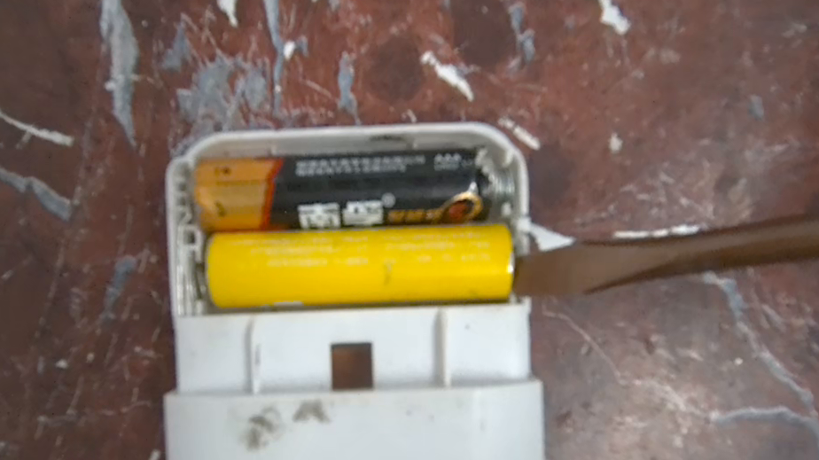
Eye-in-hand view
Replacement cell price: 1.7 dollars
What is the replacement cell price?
The replacement cell price is 1.7 dollars.
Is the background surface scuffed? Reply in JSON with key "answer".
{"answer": "yes"}
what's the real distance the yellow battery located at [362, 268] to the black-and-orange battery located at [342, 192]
1.1 centimeters
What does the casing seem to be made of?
The casing seems to be made of plastic.
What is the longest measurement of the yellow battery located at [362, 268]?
4.3 centimeters
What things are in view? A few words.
Two batteries, white device, brown tool, worn surface
